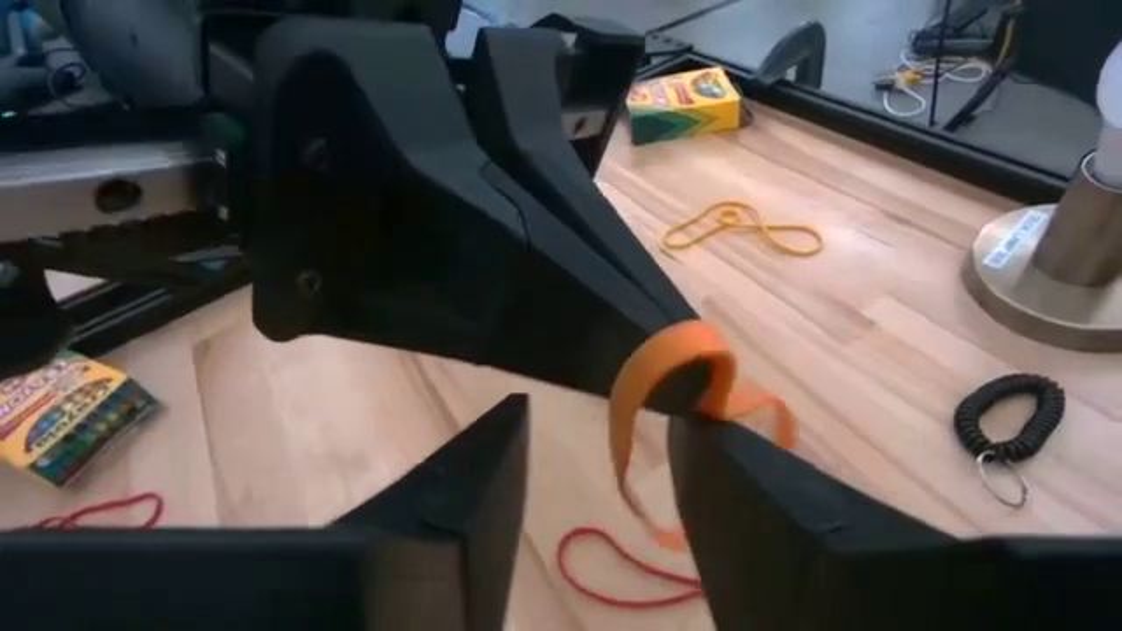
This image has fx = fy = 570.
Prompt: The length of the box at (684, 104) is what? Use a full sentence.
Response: In real life, the box at (684, 104) is about 9.5 centimeters long.

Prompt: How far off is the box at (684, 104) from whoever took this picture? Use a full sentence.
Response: The distance from the camera to the box at (684, 104) is 49.7 centimeters.

